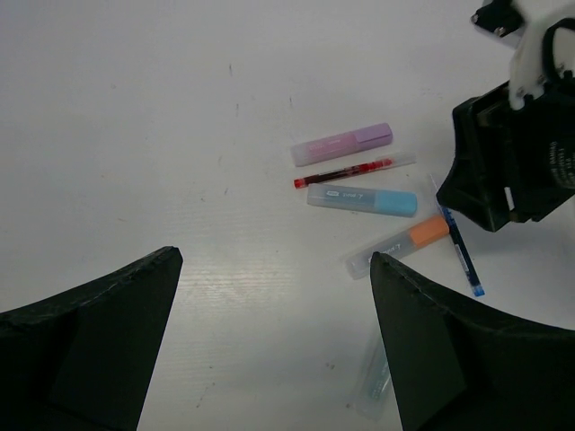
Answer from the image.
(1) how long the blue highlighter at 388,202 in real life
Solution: 11.5 centimetres
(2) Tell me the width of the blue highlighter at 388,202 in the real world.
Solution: 2.4 centimetres
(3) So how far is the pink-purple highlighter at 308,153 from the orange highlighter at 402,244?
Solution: 14.1 centimetres
